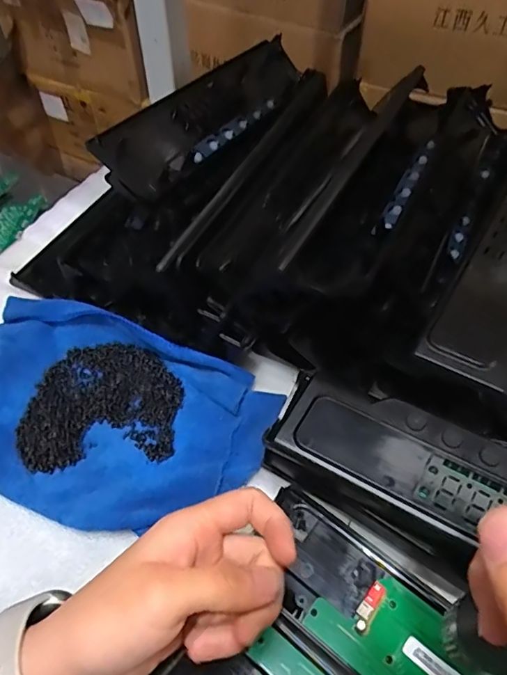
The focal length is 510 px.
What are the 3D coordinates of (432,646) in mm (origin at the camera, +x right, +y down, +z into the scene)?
(99, 171, 282)

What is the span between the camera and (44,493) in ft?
1.135

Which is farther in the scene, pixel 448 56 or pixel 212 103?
pixel 448 56

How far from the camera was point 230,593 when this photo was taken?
0.225 meters

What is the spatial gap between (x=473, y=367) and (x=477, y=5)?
0.767 meters

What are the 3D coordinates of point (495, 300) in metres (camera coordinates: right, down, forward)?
(0.147, -0.022, 0.310)

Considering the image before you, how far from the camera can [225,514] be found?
25.8 cm

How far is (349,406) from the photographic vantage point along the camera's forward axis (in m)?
0.313

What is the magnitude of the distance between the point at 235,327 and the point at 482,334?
165mm

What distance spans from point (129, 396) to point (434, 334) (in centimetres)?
22.5

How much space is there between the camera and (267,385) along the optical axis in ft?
1.316

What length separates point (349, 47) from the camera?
1.106 metres

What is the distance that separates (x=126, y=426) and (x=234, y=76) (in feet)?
1.068

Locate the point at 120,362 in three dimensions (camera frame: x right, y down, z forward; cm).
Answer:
(-10.6, 2.0, 40.6)

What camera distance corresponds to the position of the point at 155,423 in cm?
37.5

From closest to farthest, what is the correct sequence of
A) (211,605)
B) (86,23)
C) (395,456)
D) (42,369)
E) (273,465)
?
1. (211,605)
2. (395,456)
3. (273,465)
4. (42,369)
5. (86,23)

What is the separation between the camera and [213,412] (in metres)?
0.372

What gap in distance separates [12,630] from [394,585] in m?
0.207

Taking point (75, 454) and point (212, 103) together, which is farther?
point (212, 103)

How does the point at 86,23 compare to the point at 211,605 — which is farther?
the point at 86,23

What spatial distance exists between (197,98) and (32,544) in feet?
1.198

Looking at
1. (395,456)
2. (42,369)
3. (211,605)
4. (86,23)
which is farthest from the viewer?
(86,23)

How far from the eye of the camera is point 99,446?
365 millimetres
